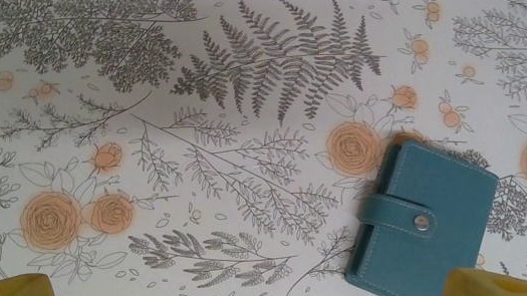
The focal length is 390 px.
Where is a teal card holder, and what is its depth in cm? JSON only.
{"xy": [423, 221], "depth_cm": 25.1}
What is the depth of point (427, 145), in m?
0.29
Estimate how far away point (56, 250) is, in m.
0.26
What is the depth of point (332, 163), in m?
0.28
